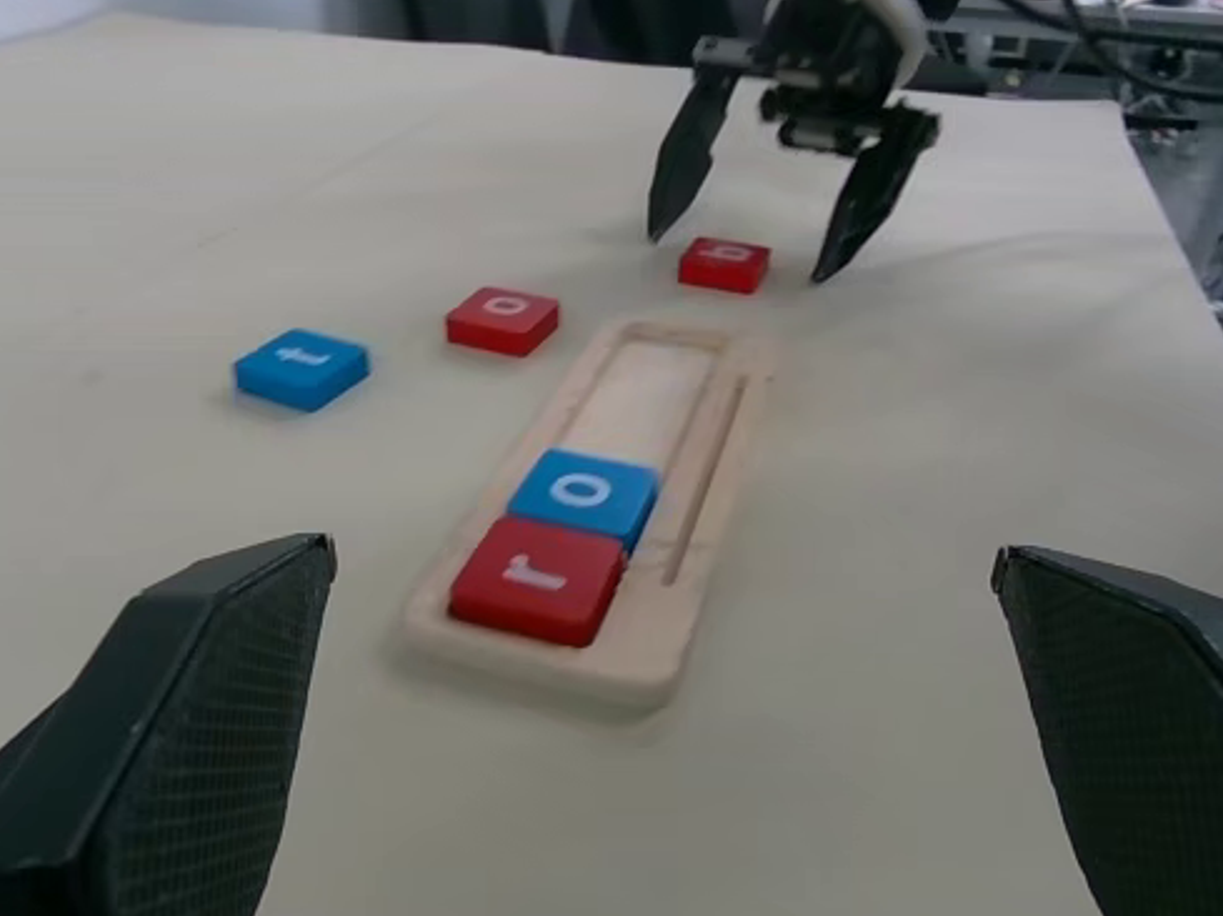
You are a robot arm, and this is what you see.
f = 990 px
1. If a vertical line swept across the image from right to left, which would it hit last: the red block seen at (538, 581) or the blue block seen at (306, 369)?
the blue block
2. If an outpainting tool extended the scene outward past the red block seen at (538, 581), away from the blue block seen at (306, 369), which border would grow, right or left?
right
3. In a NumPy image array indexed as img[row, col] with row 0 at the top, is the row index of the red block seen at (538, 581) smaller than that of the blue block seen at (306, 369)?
no
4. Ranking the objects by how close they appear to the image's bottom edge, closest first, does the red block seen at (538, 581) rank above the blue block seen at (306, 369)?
yes
